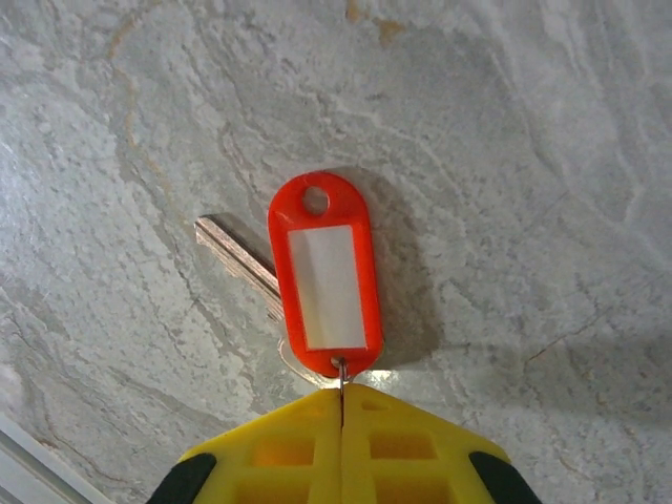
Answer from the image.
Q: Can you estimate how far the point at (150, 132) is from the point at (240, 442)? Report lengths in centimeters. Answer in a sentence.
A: distance from the point at (240, 442) to the point at (150, 132) is roughly 6.7 centimeters
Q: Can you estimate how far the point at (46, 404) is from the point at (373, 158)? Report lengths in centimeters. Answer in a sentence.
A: distance from the point at (373, 158) to the point at (46, 404) is roughly 13.3 centimeters
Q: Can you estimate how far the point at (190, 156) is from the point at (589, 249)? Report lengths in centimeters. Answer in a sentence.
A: distance from the point at (589, 249) to the point at (190, 156) is roughly 8.6 centimeters
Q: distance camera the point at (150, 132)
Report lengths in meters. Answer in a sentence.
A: The z-distance from the camera to the point at (150, 132) is 0.090 meters.
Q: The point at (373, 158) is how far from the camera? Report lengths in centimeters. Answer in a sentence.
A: The point at (373, 158) is at a depth of 8.3 centimeters.
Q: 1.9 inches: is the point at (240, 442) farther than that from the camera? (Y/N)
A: Y.
